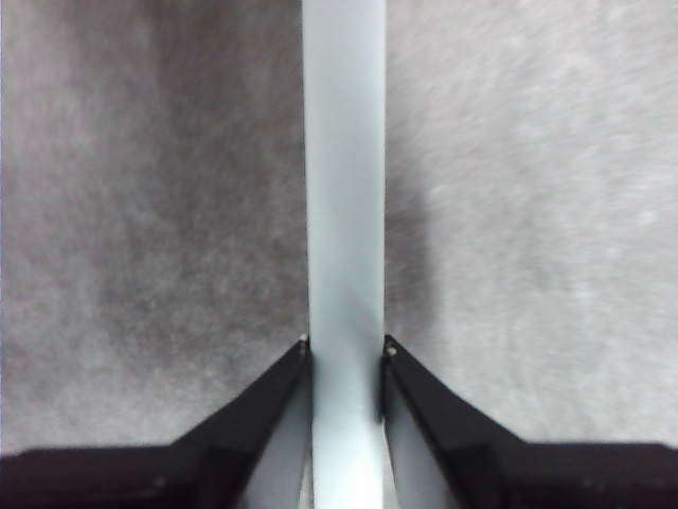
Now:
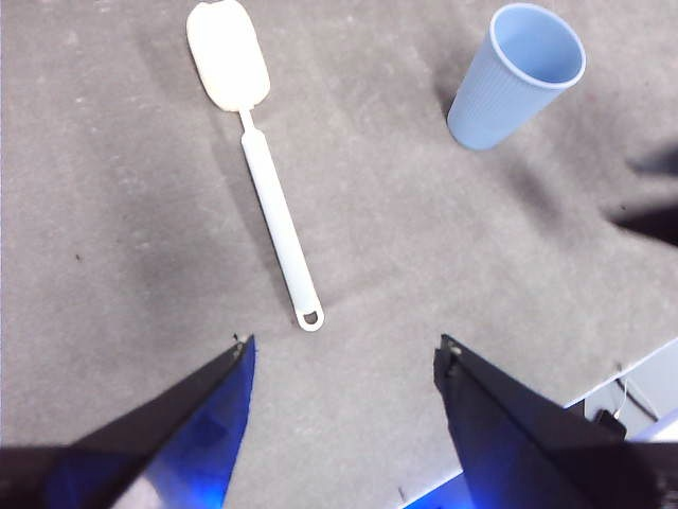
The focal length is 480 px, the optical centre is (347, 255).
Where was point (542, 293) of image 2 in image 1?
out of view
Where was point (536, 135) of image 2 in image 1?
out of view
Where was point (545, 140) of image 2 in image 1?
out of view
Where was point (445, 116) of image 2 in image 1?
out of view
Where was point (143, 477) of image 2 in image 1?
on the gripper
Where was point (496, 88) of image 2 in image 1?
out of view
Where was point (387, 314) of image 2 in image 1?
out of view
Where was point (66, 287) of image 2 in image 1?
out of view
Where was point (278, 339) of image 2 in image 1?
out of view
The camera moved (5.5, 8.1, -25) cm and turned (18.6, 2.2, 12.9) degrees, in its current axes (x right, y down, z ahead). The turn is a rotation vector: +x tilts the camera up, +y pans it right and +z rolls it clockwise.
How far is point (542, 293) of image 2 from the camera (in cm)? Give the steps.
Same point in image 1: out of view, so can't triangulate
Estimated depth: about 42.1 cm
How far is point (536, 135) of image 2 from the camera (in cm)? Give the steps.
Same point in image 1: out of view, so can't triangulate
Estimated depth: about 49.0 cm
